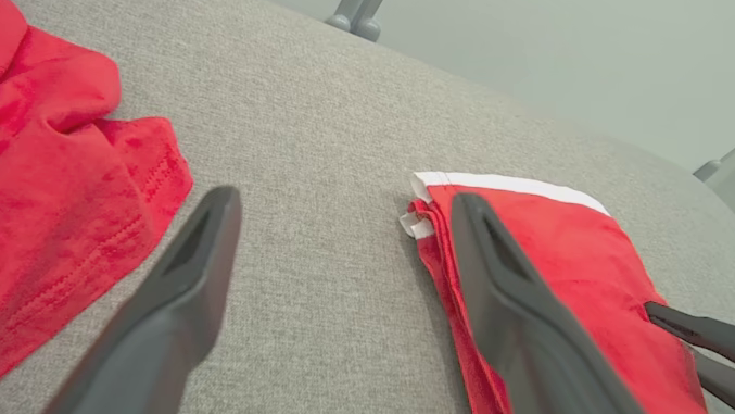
Comparing point x=45, y=7 with point x=261, y=306, the nearer to the camera is point x=261, y=306.
Comparing point x=325, y=164 with point x=150, y=394, the nearer to the camera is point x=150, y=394.
Comparing point x=383, y=336 with point x=309, y=63, the nearer to the camera is point x=383, y=336.
The direct distance between point x=325, y=164 and point x=383, y=336 works out to 10.1 centimetres.
